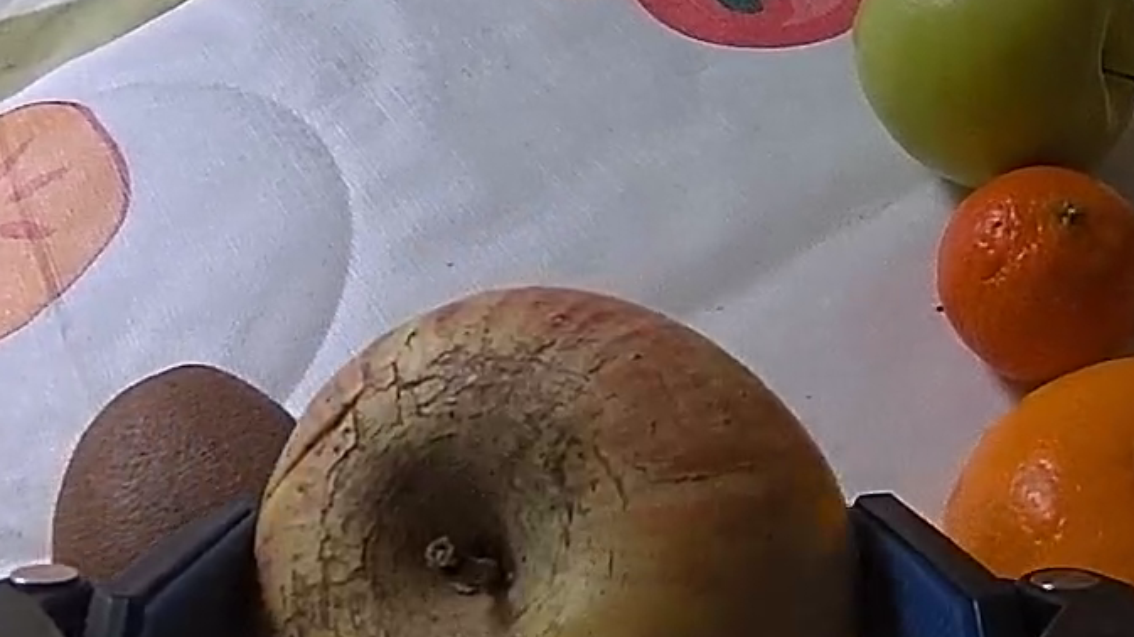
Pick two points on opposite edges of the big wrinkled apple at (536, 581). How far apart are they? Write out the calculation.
Physical span ≈ 6.3 cm
Edge pixels: (258, 581), (851, 581)
Span in pixels = 851 - 258 = 593 px
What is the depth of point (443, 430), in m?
0.130
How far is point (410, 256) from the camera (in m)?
0.246
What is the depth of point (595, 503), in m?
0.122
